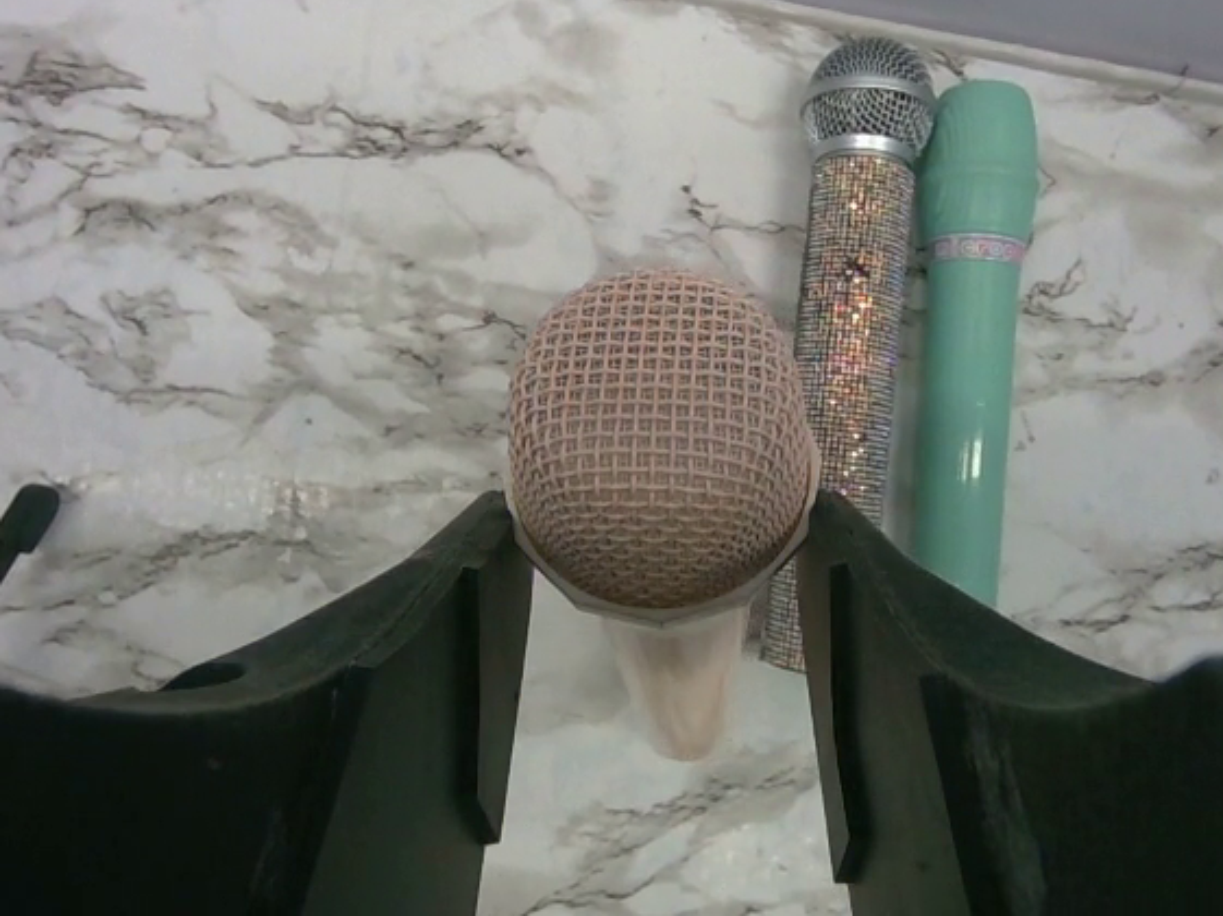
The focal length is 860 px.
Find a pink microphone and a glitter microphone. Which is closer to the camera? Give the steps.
Pink microphone: at (661, 441), depth ≈ 11.6 cm
Glitter microphone: at (855, 295), depth ≈ 30.6 cm
Depths: 11.6 < 30.6
Closer: pink microphone
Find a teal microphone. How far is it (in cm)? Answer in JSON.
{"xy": [973, 328], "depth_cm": 31.6}
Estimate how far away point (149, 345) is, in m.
0.305
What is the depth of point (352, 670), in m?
0.072
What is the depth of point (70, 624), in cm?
29.2
